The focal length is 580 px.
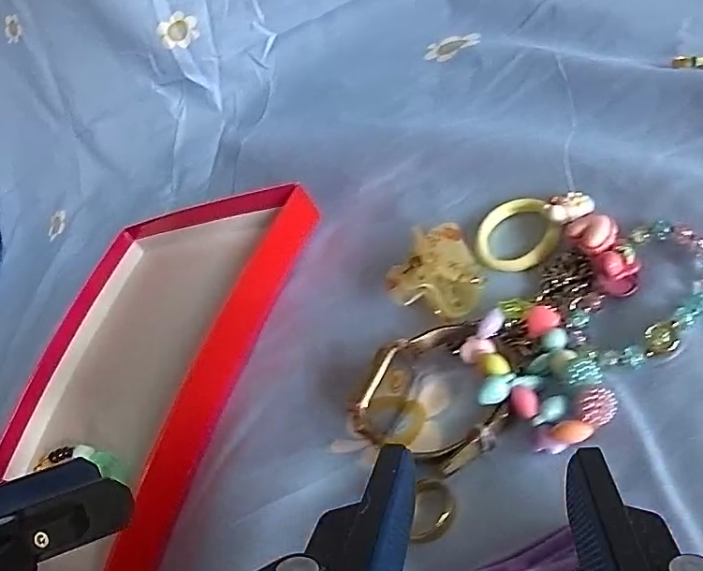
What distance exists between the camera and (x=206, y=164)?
57.6 cm

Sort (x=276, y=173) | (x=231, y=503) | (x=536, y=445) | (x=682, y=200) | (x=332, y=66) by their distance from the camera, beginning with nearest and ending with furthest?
(x=536, y=445)
(x=682, y=200)
(x=231, y=503)
(x=276, y=173)
(x=332, y=66)

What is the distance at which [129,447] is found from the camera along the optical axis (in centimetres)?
31.4

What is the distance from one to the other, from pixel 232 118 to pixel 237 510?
45.1 cm

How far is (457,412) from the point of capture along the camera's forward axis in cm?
21.0

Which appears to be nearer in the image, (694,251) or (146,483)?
(694,251)

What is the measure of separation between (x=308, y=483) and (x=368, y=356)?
6.4 centimetres

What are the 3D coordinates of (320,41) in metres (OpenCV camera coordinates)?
(-0.039, -0.235, 0.525)

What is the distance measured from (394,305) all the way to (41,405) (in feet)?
1.004

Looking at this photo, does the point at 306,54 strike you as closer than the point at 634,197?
No

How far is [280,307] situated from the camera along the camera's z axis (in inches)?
12.68

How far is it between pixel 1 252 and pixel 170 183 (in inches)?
18.99

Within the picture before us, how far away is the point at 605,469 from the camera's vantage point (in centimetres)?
9.8

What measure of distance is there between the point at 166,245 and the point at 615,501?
16.78 inches

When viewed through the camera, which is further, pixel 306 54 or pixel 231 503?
pixel 306 54

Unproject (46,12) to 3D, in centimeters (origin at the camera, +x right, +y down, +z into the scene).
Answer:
(-42.9, -35.7, 63.3)

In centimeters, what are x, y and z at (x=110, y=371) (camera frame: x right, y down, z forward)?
(-17.5, 5.8, 38.6)

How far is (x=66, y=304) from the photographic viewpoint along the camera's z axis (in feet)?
1.820

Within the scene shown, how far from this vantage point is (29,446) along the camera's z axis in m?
0.382

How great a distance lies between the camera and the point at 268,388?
0.914ft

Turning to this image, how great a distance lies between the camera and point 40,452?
1.236 feet

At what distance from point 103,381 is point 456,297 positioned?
0.894 feet

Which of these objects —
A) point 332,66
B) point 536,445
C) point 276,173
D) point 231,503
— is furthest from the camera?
point 332,66
